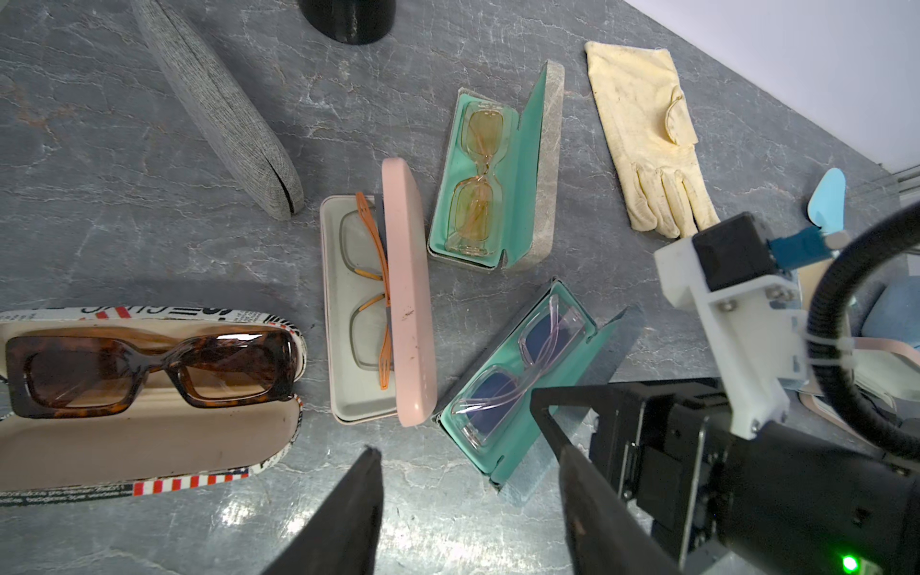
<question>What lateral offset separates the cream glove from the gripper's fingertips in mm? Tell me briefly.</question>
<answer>Roughly 221 millimetres right for the cream glove.</answer>
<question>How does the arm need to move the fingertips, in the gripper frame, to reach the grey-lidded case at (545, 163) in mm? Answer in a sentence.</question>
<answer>Head 62 millimetres right, 53 millimetres up and 193 millimetres forward.</answer>
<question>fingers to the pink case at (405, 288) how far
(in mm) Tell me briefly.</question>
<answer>Around 118 millimetres to the pink case at (405, 288).</answer>
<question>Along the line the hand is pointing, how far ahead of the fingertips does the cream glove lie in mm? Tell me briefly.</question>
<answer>Roughly 356 millimetres ahead of the tips.</answer>
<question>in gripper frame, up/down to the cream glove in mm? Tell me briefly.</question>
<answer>Target offset 57 millimetres up.</answer>
